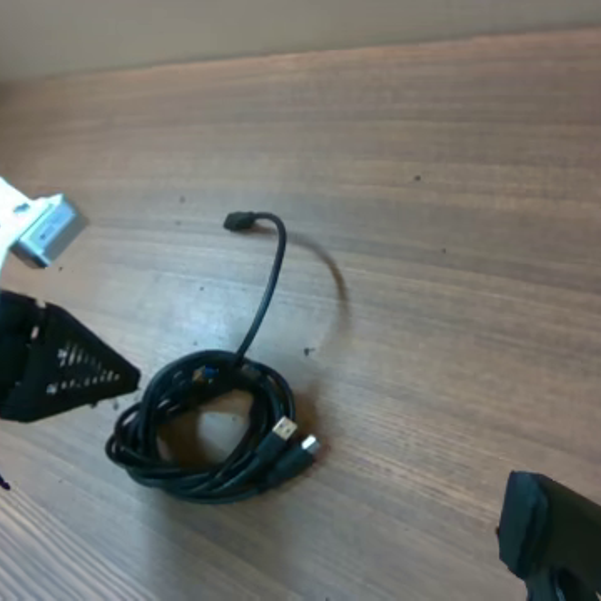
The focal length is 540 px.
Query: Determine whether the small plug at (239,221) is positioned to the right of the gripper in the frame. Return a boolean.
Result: false
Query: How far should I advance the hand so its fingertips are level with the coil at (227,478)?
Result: 7.9 inches in the pointing direction.
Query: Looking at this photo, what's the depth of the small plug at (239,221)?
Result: The depth is 18.9 inches.
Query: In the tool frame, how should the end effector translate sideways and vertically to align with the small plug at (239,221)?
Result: Go 0.6 inches left and 2.6 inches down.
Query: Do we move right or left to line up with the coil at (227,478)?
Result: Hmm, left.
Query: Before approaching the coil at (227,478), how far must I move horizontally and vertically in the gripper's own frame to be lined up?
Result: Move the gripper 0.7 inches left and 7.2 inches down.
